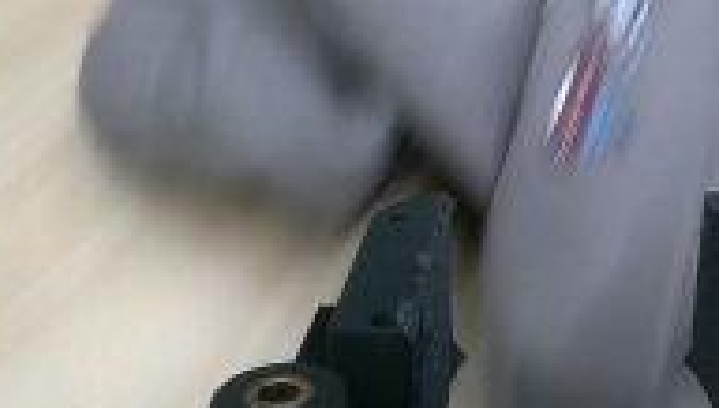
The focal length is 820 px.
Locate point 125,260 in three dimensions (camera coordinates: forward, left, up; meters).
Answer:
(0.178, 0.047, -0.012)

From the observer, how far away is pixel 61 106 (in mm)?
201

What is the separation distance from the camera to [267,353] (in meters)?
0.163

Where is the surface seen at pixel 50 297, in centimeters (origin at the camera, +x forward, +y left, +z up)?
(17.5, 6.0, -1.9)

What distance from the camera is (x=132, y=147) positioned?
0.187 metres

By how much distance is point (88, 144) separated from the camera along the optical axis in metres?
0.194

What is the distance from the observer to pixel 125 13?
19.7cm

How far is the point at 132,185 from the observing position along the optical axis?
18.7 centimetres

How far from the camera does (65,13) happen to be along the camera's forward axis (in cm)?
21.6

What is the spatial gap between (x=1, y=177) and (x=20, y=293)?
1.18 inches

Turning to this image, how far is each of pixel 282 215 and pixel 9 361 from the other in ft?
0.191

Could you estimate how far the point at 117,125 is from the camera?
0.617 feet

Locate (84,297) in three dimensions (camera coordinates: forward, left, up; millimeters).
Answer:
(175, 54, -19)

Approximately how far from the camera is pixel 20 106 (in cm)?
20.2
